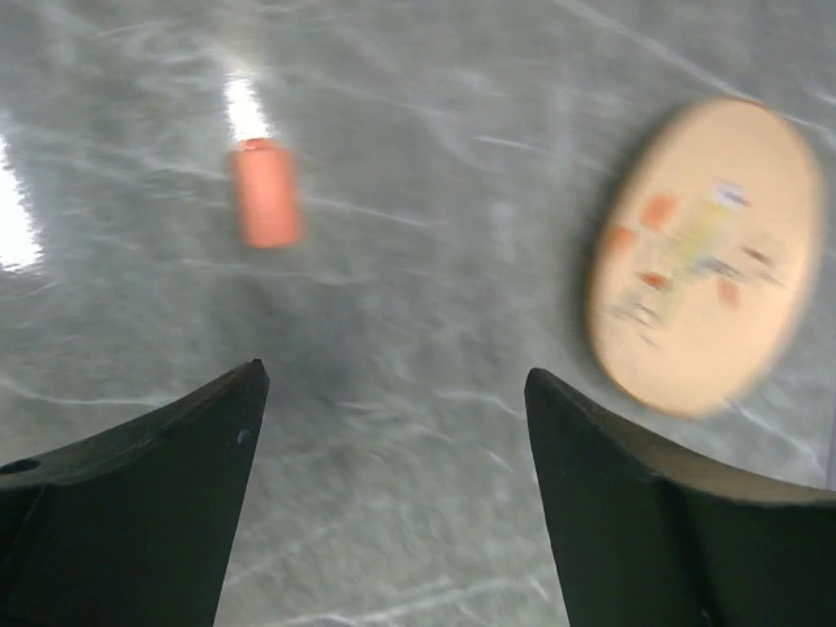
the orange cap lateral position vs fingertips:
58 mm to the left.
fingertips to the orange cap along approach axis:
99 mm.
